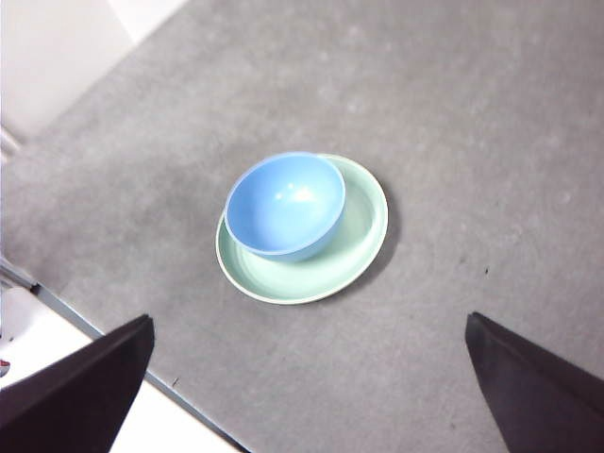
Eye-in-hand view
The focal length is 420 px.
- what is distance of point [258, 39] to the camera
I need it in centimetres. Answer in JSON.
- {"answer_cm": 76}
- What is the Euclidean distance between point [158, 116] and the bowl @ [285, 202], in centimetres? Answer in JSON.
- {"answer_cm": 33}
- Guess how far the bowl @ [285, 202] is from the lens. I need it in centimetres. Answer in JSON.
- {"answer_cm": 51}
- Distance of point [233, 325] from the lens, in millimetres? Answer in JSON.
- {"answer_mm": 453}
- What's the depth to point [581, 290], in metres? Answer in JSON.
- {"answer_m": 0.39}
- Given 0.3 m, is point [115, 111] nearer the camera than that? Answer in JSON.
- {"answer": false}
